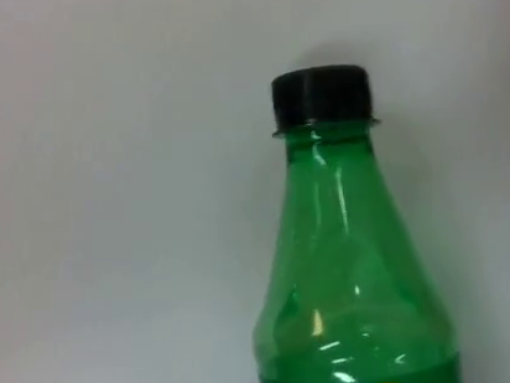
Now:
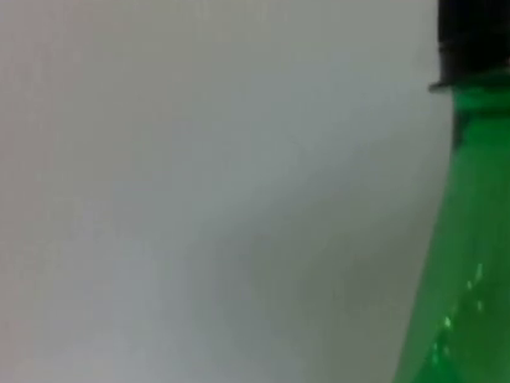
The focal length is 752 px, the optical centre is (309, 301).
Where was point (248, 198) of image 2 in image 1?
[190, 200]
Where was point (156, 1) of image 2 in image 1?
[132, 91]
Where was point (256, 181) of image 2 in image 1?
[194, 190]
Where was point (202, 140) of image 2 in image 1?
[161, 168]
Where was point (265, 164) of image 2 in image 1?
[199, 180]
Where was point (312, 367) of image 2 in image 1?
[233, 300]
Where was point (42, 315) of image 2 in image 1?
[71, 275]
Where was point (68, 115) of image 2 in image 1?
[84, 157]
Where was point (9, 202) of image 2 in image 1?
[50, 209]
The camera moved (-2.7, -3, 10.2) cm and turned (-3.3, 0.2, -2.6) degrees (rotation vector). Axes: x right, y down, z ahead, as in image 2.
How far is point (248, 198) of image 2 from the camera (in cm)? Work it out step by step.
Match in image 1: (190, 200)
Lens distortion: small
With the camera's turn undone = (190, 200) rotated by (3.3, -0.2, 2.6) degrees = (192, 150)
Parallax in x = 192 - 248 = -56 px
Pixels from centre = 192 - 309 = -117 px
Depth = (focal length * move right - pixels from centre * move ahead) / parallax = (752 * (-2.7) - (-117) * 10.2) / (-56) = (-2030.4 - (-1193.4)) / (-56) = -837 / (-56) = 14.9 cm
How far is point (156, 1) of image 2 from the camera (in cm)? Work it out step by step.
Match in image 1: (132, 91)
Lens distortion: small
With the camera's turn undone = (132, 91) rotated by (3.3, -0.2, 2.6) degrees = (137, 35)
Parallax in y = 35 - 1 = 34 px
Pixels from centre = 35 - 301 = -266 px
Depth = (focal length * move down - pixels from centre * move ahead) / parallax = (752 * (-3) - (-266) * 10.2) / 34 = (-2256 - (-2713.2)) / 34 = 457.2 / 34 = 13.4 cm
